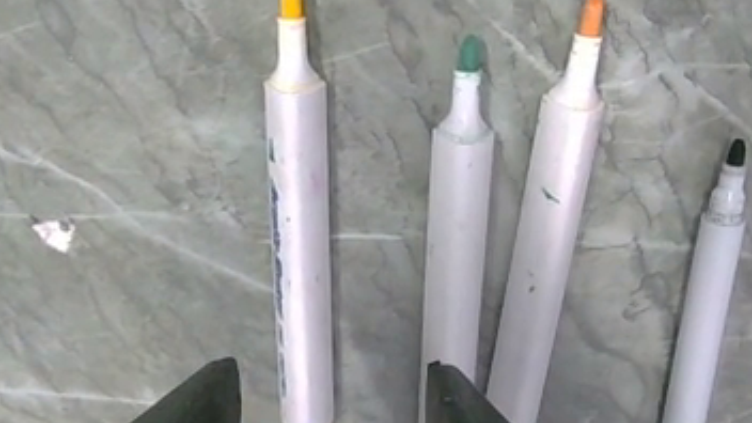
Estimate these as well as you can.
Query: Tell me the along-axis distance from the gripper's tips to the green cap at (473, 48). Answer in a sentence.
Result: The fingertips would draw level with the green cap at (473, 48) after a forward move of 60 millimetres.
Query: How far left or right should I steer the arm to line up with the white pen barrel at (567, 131)? Answer in a sentence.
Result: The lateral move that lines the hand up with the white pen barrel at (567, 131) is 47 millimetres to the right.
Query: How far forward along the approach axis does the white pen barrel at (567, 131) sit relative to the gripper's fingertips? Answer in a sentence.
Result: Moving straight along its axis, the tool tip reaches the level of the white pen barrel at (567, 131) after 49 millimetres.
